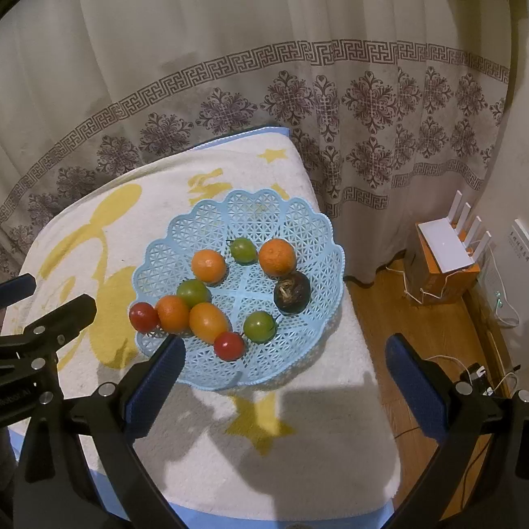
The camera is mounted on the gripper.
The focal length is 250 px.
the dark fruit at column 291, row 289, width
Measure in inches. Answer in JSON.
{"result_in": 1.4}
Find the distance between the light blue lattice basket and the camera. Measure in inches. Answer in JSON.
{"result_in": 11.2}
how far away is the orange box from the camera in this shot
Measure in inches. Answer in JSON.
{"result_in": 32.1}
